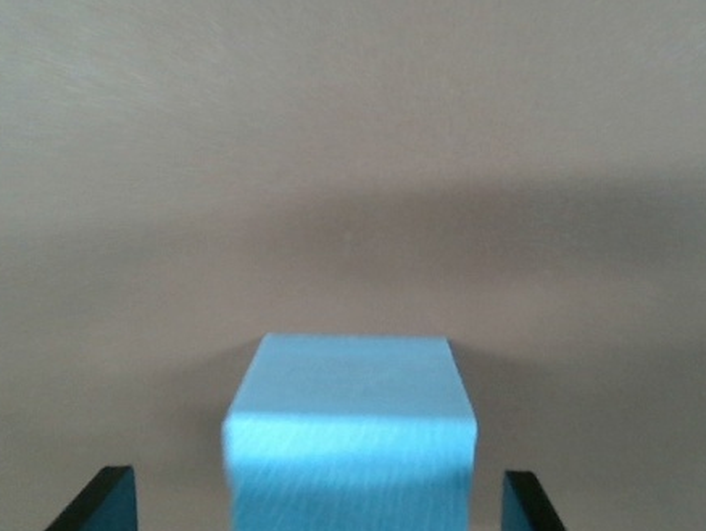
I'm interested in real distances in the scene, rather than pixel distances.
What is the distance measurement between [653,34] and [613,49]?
1.3 centimetres

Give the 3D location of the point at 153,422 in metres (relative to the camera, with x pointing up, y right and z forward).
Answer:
(-0.053, -0.067, 0.211)

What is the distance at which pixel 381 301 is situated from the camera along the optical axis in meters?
0.201

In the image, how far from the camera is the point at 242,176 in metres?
0.194

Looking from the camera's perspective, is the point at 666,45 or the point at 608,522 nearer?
the point at 666,45

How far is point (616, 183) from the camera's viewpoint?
0.192 meters

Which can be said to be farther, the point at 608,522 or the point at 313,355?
the point at 608,522

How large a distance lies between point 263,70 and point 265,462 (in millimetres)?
112

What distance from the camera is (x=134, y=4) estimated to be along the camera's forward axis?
0.602 ft

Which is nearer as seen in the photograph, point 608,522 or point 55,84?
point 55,84

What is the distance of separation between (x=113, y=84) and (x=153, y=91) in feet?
0.040

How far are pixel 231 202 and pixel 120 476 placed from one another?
0.087 meters

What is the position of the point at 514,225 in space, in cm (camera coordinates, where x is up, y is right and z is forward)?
(1.3, 5.1, 19.5)

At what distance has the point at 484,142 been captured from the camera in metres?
0.190

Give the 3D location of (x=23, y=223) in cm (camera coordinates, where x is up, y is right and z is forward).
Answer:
(1.3, -10.4, 19.8)

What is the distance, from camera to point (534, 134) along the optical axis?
0.189 meters

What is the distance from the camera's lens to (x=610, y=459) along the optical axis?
212mm

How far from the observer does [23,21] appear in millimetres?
185

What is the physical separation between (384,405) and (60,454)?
127mm

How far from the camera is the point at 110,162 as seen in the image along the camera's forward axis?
0.193 metres

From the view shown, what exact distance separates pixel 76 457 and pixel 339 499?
11.2 cm
